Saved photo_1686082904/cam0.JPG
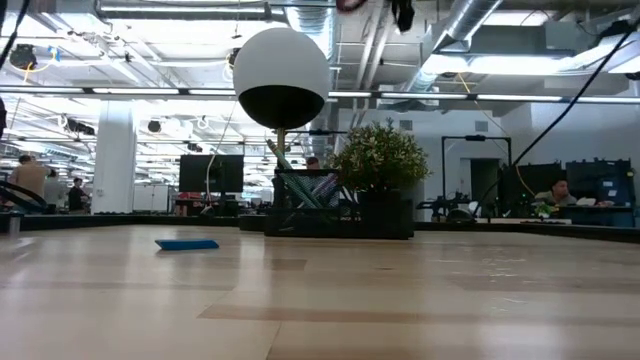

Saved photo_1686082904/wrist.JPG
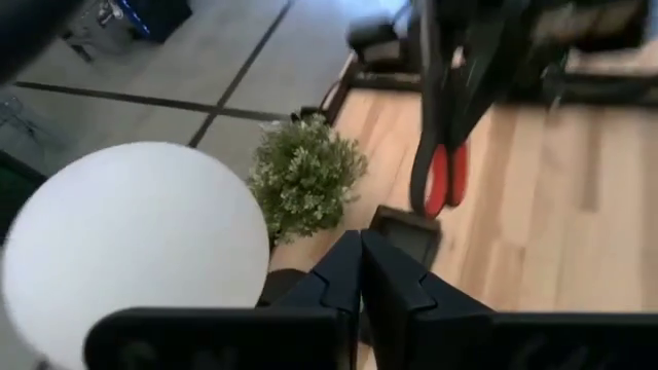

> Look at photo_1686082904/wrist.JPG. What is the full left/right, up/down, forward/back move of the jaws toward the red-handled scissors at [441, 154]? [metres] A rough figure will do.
Right: 0.06 m, up: 0.01 m, forward: 0.10 m.
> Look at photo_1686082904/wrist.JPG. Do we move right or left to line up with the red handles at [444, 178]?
Right.
